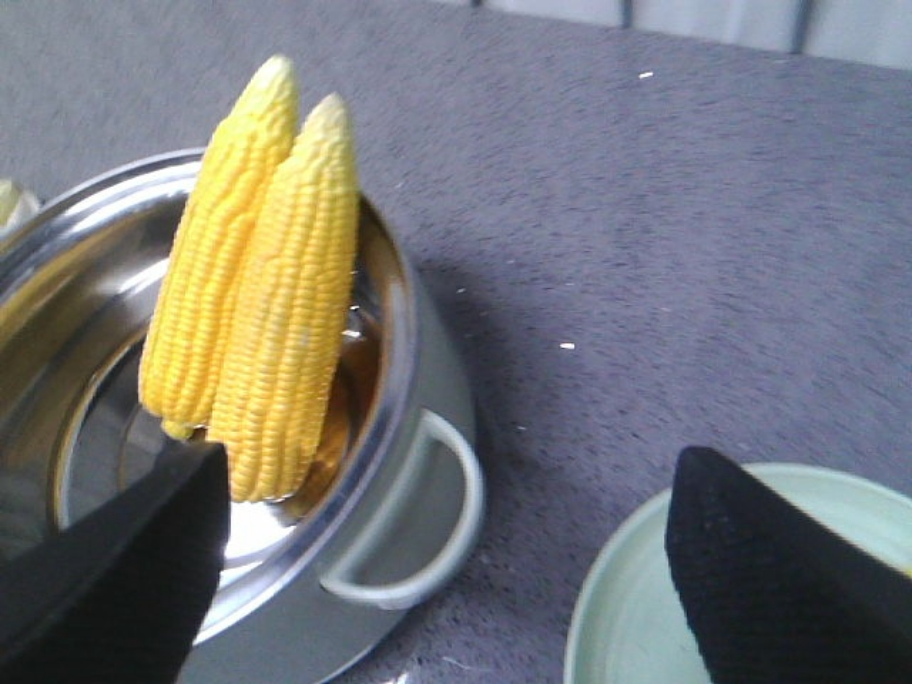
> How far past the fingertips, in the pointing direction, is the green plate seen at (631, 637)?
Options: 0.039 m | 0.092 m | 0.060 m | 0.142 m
0.142 m
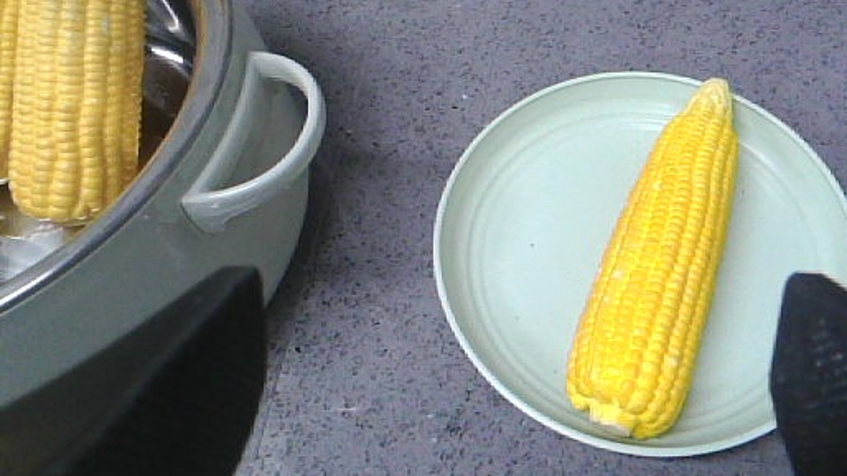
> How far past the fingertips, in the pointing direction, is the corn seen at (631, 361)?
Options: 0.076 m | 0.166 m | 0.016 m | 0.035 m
0.166 m
